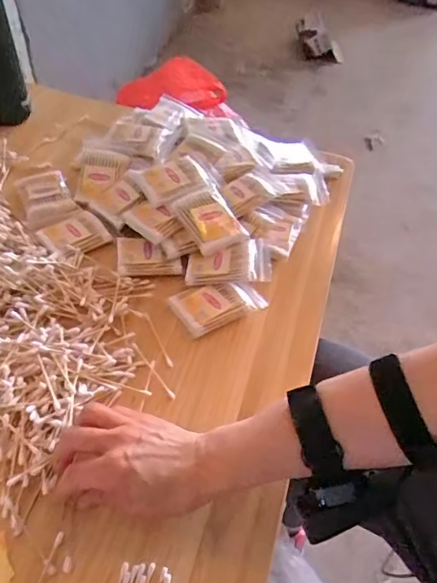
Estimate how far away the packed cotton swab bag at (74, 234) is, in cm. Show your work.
Edges: (47, 248), (102, 222)
Real size ≈ 7.6 cm
Size in the image = √((102 − 47)² + (248 − 222)²) = 61 px
Focal length ≈ 480 px
Depth = focal length × real size ÷ size in the image = 480 × 7.6 ÷ 61 = 59.8 cm
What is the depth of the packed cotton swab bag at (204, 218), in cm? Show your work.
Edges: (190, 193), (227, 246)
Real size ≈ 7.8 cm
Size in the image = √((227 − 190)² + (246 − 193)²) = 65 px
Depth = focal length × real size ÷ size in the image = 480 × 7.8 ÷ 65 = 57.6 cm
